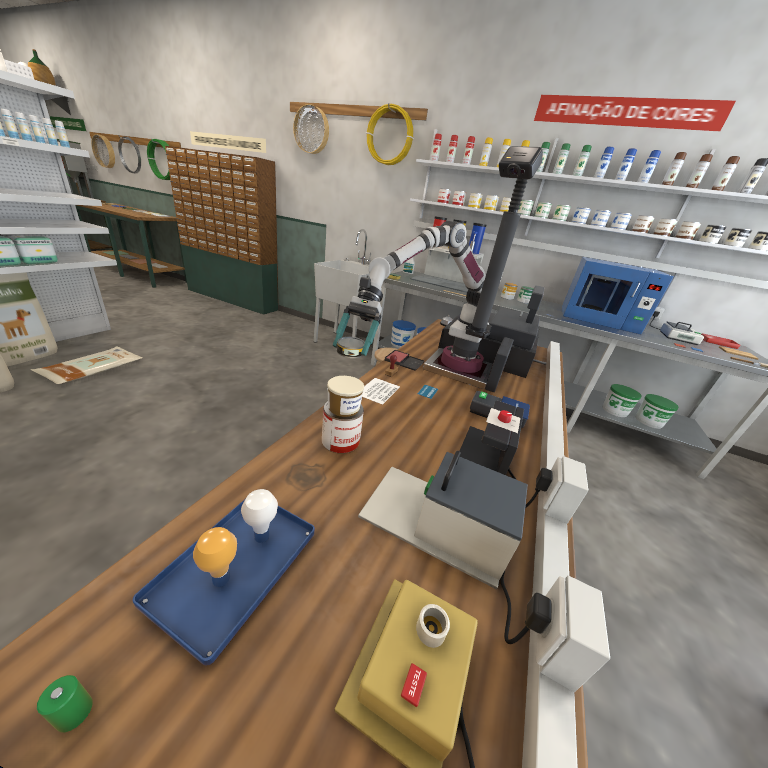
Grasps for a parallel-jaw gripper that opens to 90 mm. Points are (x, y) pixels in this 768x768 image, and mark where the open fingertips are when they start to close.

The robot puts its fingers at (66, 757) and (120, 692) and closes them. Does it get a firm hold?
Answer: No

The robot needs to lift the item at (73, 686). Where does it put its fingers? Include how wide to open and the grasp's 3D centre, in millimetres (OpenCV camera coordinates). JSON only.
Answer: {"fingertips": [[34, 734], [94, 676]], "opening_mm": 55, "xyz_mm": [-363, 365, 366]}

